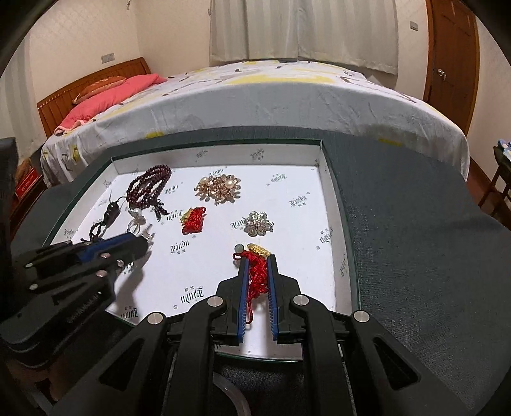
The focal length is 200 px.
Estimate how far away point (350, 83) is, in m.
0.36
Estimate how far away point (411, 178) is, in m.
0.22
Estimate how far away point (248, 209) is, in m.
0.18
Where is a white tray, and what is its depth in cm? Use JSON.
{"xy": [286, 181], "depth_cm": 20.7}
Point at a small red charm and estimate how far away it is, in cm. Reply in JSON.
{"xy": [192, 223], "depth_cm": 16.8}
